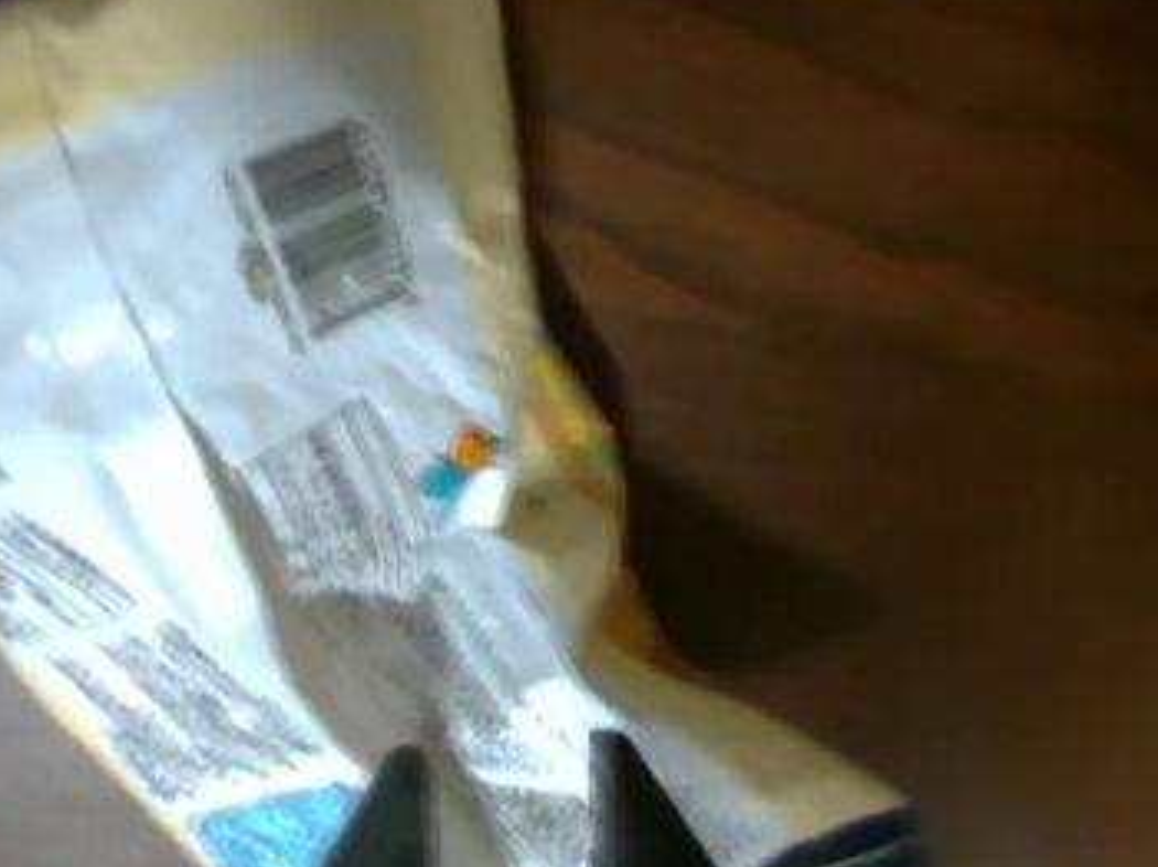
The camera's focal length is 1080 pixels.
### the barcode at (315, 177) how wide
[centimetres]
1.8 centimetres

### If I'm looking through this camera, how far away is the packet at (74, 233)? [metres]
0.156 metres

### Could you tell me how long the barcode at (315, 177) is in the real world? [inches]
1.1 inches

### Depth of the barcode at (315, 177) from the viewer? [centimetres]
16.1 centimetres

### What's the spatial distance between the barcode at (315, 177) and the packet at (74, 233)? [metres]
0.036 metres

